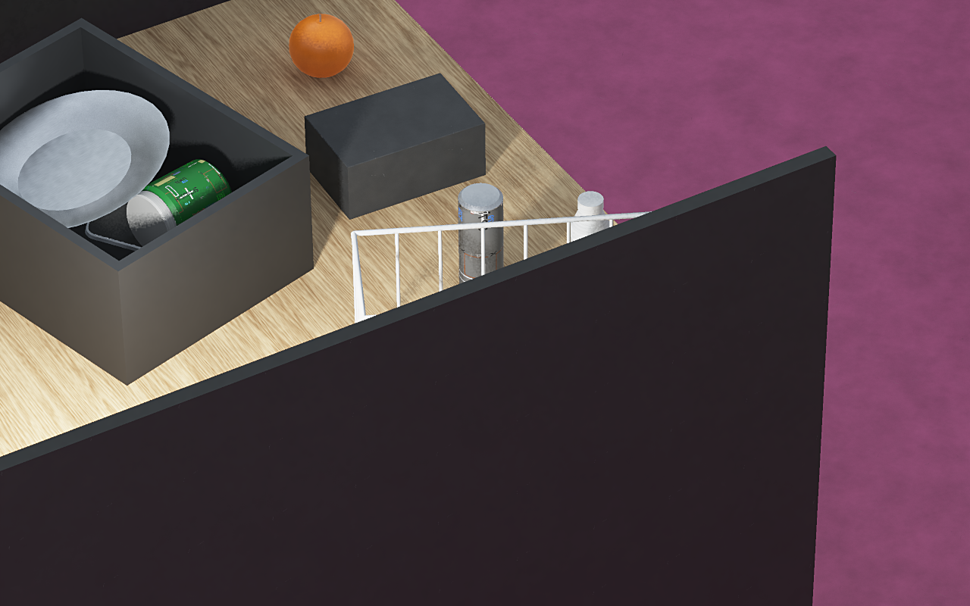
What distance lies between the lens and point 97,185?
5.25m

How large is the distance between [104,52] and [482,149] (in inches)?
18.63

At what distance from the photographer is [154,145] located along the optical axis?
5.26 m

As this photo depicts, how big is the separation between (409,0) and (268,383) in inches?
97.60

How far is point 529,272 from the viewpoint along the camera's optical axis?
468.3cm

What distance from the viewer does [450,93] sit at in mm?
5424

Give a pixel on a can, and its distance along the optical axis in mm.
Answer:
(480,210), 5162 mm

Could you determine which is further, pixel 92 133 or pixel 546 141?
pixel 546 141

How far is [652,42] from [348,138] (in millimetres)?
1607

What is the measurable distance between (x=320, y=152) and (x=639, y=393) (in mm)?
682

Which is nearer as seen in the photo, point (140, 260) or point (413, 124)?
point (140, 260)

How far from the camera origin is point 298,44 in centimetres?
554.7

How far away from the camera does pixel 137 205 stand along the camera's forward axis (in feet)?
17.05

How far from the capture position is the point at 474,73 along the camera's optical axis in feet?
22.41

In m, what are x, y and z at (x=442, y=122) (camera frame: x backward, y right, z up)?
(-5.379, -0.051, 0.219)

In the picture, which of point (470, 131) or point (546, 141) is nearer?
point (470, 131)

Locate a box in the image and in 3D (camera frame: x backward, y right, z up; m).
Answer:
(395,145), at (-5.343, -0.108, 0.190)

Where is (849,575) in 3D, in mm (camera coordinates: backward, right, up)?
(-5944, 488, -365)

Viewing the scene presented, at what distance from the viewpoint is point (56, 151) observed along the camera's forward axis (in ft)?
17.42
